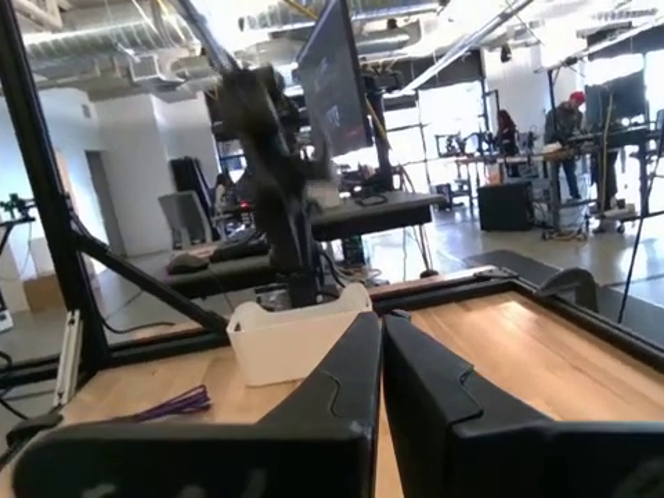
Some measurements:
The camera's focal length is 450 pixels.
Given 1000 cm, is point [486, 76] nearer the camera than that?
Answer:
yes
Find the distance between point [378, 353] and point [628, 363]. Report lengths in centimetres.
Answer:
About 53.1 cm apart.
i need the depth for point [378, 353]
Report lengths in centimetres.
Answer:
It's 8.0 cm away.
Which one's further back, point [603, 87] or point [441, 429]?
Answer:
Point [603, 87], by depth.
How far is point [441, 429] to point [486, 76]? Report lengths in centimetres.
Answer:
Best guess: 591.5 cm.
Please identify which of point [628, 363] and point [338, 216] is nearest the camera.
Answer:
Point [628, 363] is nearer.
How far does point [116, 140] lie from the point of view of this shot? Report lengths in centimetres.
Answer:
The depth is 528.8 cm.
